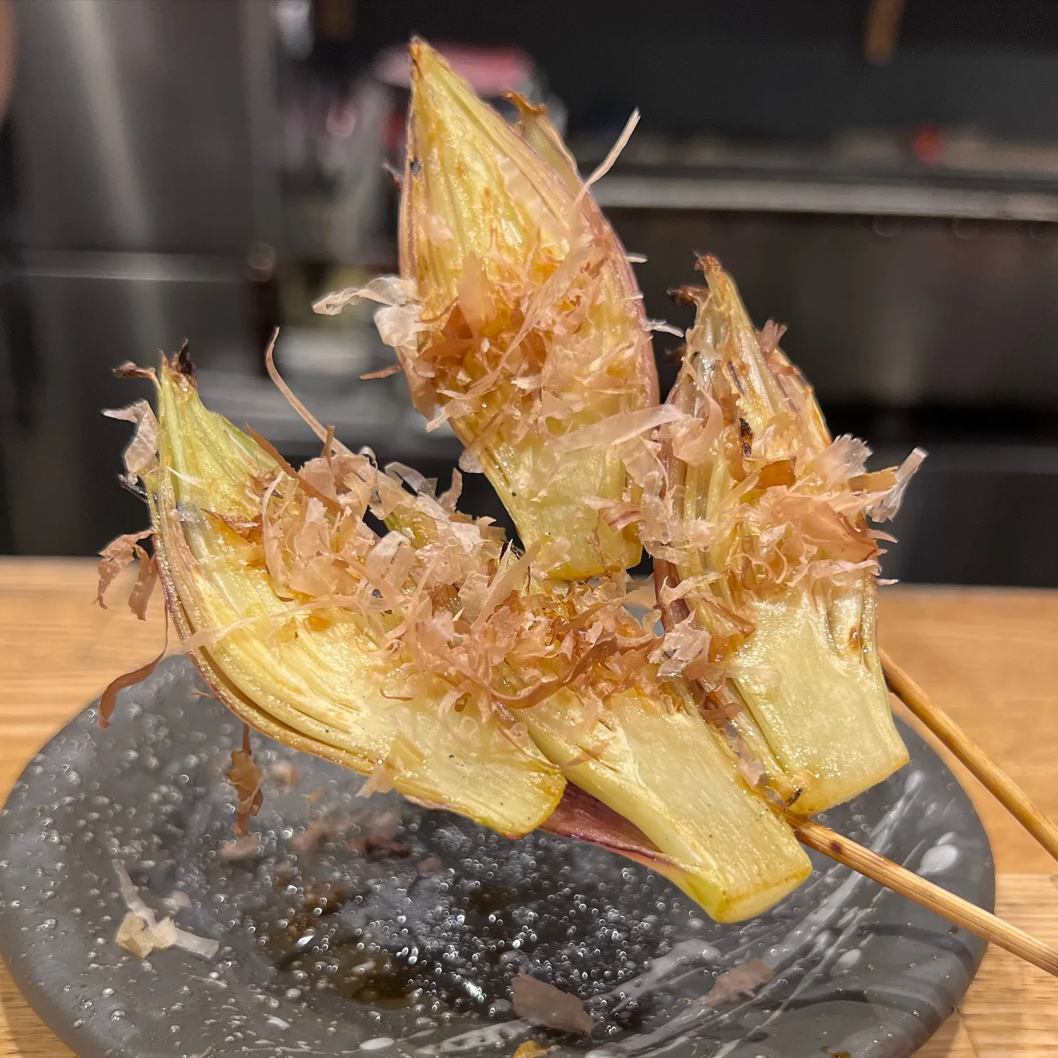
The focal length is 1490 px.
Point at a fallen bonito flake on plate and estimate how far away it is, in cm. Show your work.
Position in the image: (150, 928)
Edge pixels: (114, 872), (211, 957)
Size in pixels = √((211 − 114)² + (957 − 872)²) = 129 px
Actual size ≈ 1.5 cm
Depth = focal length × actual size / size in pixels = 1490 × 1.5 / 129 = 17.3 cm
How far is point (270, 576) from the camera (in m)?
0.167
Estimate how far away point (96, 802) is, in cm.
19.1
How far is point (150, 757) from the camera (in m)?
0.202
